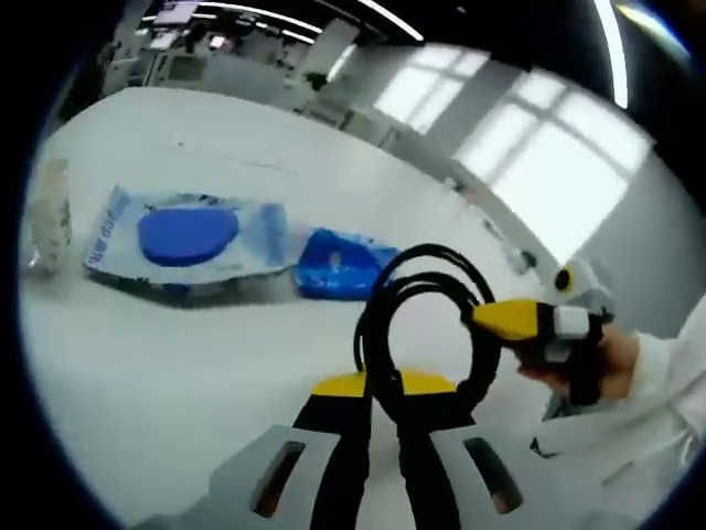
Q1. Along the optical axis, what's the offset from the blue disc at column 188, row 237 to point column 393, row 141?
A1. 268.4 centimeters

Q2. Figure out whether point column 506, row 176 or point column 203, row 360 is nearer the camera.
A2. Point column 203, row 360

Q3. Guess how far point column 207, row 230 is from the lens.
A3. 17.2 centimeters

Q4. Point column 505, row 248 — depth?
A4. 111.1 centimeters

Q5. Point column 425, row 140: how much farther than point column 205, row 374?
A5. 260.9 centimeters

Q6. Distance of point column 506, row 176 relative to the blue disc at column 188, row 237?
A6. 261.3 centimeters

Q7. Point column 205, row 374 to point column 393, row 141, how far?
A7. 330.2 centimeters

Q8. Let me check the distance from point column 505, row 248 to point column 425, row 140.
A8. 229.1 centimeters

